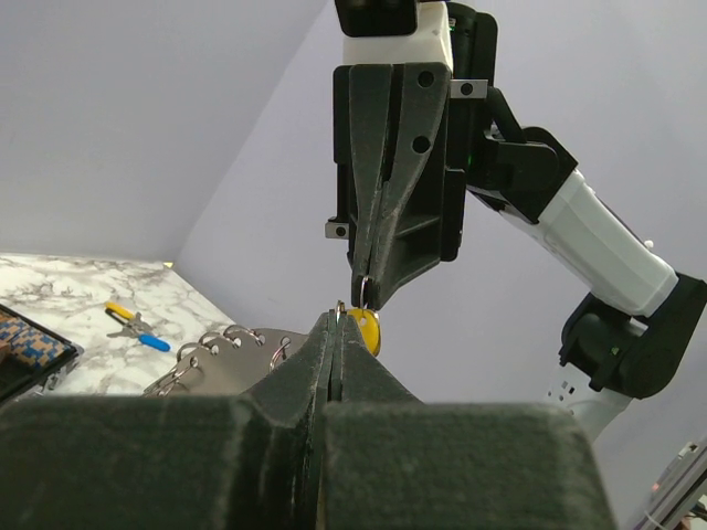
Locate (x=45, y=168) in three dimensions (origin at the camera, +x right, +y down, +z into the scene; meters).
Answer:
(-0.453, -0.149, 0.624)

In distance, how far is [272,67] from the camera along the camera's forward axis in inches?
35.01

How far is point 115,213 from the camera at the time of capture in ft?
2.554

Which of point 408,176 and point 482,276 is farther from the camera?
point 482,276

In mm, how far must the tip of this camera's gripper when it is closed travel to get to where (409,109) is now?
115

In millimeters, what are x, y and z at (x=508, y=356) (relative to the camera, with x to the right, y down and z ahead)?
(280, 158, 794)

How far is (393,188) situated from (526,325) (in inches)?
26.63

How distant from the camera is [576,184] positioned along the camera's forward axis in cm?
33.9

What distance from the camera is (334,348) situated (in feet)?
0.361

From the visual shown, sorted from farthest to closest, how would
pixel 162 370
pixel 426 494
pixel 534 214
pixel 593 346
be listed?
1. pixel 162 370
2. pixel 593 346
3. pixel 534 214
4. pixel 426 494

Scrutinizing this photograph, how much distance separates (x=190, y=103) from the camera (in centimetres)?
77.1

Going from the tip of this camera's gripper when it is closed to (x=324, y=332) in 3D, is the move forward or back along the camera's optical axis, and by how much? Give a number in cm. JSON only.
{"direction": "back", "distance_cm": 2.6}

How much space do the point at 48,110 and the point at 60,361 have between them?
353mm

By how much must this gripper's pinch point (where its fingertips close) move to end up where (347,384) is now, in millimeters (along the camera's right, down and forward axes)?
(5, 4, -64)

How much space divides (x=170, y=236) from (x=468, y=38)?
2.677 ft

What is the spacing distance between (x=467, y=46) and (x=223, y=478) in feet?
1.012

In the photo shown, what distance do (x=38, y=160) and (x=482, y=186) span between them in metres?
0.627

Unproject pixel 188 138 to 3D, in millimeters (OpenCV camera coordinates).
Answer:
(-318, -249, 814)

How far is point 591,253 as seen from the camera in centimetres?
37.2

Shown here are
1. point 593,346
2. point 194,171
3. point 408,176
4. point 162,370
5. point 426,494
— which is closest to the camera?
point 426,494

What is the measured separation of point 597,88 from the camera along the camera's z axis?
74.2cm

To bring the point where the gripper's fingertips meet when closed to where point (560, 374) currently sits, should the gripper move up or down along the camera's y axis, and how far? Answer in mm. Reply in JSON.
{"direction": "down", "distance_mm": 96}

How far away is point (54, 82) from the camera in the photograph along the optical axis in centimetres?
56.7

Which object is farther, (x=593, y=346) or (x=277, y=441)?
(x=593, y=346)

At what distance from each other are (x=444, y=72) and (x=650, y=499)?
0.818m

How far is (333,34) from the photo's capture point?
0.901m
